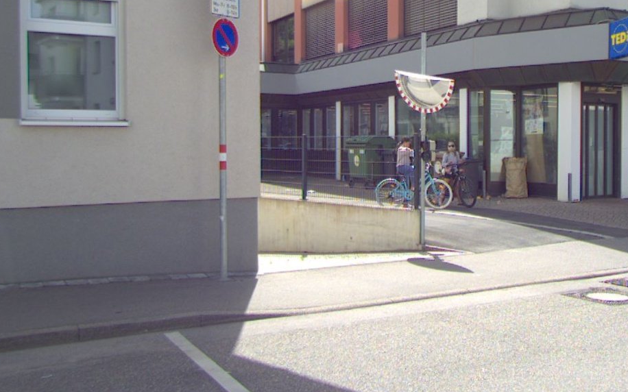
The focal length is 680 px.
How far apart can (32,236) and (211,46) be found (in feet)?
8.57

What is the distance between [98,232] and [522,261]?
16.8ft

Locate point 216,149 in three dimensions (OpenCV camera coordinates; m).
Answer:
(-1.06, -0.49, 7.52)

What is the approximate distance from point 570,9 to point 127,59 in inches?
402

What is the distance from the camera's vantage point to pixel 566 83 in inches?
561

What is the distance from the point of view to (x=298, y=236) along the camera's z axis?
12.0 metres

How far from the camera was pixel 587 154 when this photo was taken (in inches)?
584

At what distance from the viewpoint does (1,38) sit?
6778 millimetres

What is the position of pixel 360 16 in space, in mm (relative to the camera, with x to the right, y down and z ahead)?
(1484, -5457, 20938)

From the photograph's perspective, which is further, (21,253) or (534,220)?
(534,220)

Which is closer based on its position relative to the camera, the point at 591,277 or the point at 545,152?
the point at 591,277

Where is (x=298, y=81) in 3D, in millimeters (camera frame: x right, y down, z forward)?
(-509, -3925, 23901)

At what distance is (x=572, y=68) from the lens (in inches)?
550

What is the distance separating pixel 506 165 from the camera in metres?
15.5

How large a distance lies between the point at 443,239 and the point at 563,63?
622cm

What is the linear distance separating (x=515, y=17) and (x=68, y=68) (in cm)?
1056

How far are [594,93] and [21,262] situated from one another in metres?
12.3

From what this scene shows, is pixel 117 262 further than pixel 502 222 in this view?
No

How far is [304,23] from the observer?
24361 mm

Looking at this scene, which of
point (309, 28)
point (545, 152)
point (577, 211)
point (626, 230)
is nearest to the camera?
point (626, 230)

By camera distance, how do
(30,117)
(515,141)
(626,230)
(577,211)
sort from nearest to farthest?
(30,117) < (626,230) < (577,211) < (515,141)

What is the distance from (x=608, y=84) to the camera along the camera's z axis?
46.9ft

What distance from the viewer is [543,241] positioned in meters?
9.91
